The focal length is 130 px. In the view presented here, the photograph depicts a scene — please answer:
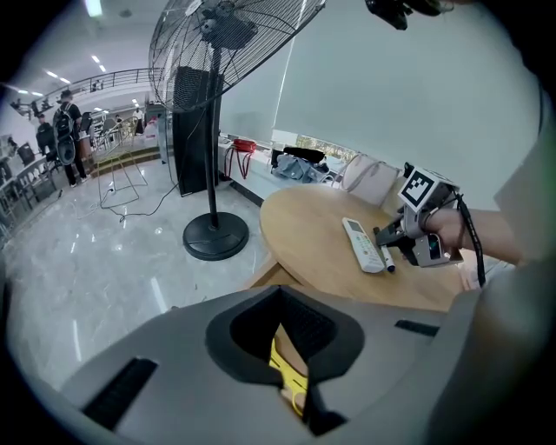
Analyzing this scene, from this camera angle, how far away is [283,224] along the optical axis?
10.58 inches

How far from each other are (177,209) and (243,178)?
0.612 m

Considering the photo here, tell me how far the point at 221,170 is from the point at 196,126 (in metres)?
0.548

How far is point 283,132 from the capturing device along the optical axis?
3.161 ft

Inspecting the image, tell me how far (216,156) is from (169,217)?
70.2 centimetres

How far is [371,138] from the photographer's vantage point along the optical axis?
556mm

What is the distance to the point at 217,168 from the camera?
1188 millimetres

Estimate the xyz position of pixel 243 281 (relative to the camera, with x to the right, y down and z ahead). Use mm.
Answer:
(-160, 287, 597)

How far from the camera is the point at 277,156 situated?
800 millimetres

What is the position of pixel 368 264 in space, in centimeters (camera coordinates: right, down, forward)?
(15.2, 7.0, 18.4)

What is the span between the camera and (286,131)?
863 millimetres

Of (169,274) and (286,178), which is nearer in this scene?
(169,274)

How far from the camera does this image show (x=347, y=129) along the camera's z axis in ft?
2.022

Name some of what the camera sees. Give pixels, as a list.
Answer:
- yellow strip (287, 374)

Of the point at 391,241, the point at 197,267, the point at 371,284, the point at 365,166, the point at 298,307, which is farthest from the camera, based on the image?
the point at 197,267

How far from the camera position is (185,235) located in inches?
27.10

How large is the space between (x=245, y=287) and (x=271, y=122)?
1.181m

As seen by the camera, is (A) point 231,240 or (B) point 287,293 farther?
(A) point 231,240
